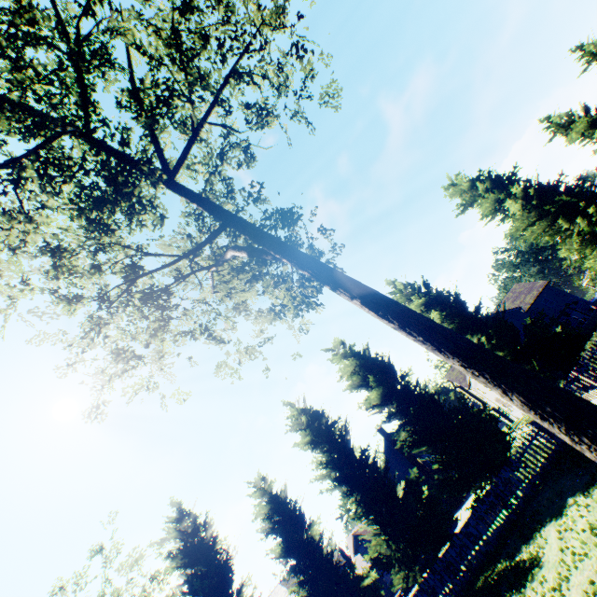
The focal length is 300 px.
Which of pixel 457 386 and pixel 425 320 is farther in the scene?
pixel 457 386

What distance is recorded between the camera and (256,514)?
17.7 meters

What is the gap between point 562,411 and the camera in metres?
4.62

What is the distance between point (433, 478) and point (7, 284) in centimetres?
4476

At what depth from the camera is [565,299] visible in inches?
1772

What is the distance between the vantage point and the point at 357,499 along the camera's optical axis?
16484 mm

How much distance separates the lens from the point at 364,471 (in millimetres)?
17641

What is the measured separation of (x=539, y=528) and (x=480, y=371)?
329 inches

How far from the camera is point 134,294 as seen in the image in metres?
13.5

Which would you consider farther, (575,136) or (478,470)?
(575,136)

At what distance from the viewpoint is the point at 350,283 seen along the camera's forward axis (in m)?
7.18

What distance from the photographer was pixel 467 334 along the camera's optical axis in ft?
60.6

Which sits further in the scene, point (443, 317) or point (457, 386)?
point (457, 386)

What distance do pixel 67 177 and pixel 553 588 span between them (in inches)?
652

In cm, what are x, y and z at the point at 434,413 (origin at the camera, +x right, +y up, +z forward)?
(745, -633, 1639)

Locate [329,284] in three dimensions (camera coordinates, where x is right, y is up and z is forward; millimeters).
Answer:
(781, 338, 7457)

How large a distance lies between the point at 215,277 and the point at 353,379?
10.7 metres

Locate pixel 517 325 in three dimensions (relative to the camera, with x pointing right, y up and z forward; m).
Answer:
(27.71, -3.37, 37.81)

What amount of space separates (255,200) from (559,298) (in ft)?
181

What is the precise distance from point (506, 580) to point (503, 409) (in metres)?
41.7

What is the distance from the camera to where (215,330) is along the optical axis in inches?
450

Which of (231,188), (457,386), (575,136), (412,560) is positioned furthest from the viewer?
(457,386)

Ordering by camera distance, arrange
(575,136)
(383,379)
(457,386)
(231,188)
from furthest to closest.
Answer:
(457,386), (575,136), (383,379), (231,188)
